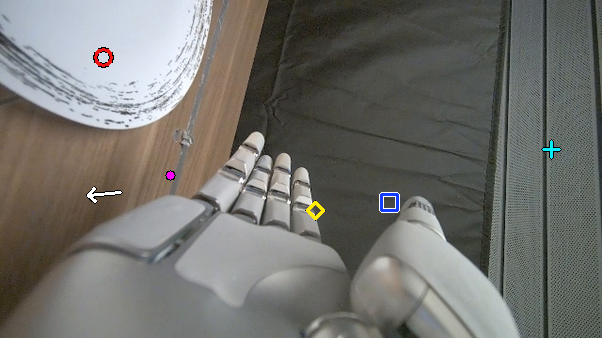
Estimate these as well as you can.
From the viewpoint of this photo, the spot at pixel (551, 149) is 112.4 centimetres away.
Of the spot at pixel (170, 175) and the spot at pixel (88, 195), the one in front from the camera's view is the spot at pixel (88, 195).
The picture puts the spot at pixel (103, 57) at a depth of 14.3 centimetres.
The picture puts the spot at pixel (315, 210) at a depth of 59.9 centimetres.
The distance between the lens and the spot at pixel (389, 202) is 64.9 centimetres.
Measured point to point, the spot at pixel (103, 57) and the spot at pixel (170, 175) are 15.0 centimetres apart.
